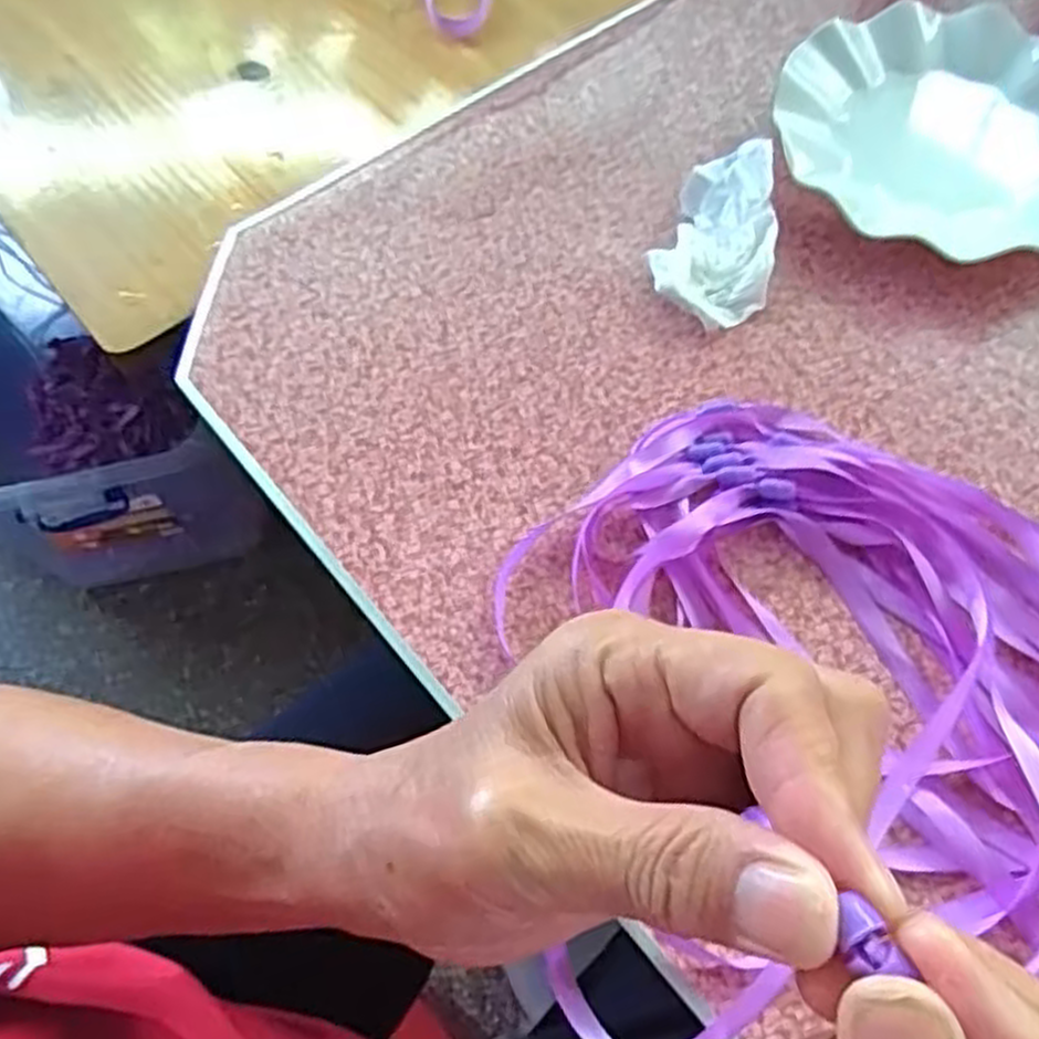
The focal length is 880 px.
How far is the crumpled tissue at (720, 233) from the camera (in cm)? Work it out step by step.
Opposite edges: (729, 153), (729, 329)
Real span ≈ 8.8 cm
Span in the image = 329 - 153 = 176 px
Distance = focal length × real span / span in the image = 880 × 8.8 / 176 = 44.0 cm
